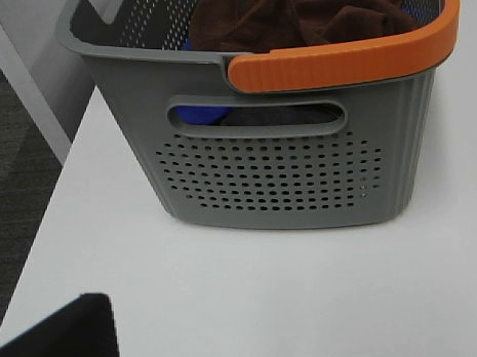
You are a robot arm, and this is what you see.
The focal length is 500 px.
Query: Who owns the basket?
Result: Can't tell from the photo.
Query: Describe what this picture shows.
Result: A grey plastic laundry basket with an orange handle sits on a white surface, holding dark brown and blue fabric, with a dark blurry shape in the lower left corner.
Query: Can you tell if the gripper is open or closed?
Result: No, too little of it is visible.
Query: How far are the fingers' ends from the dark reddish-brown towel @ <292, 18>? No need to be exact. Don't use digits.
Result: Forty centimetres
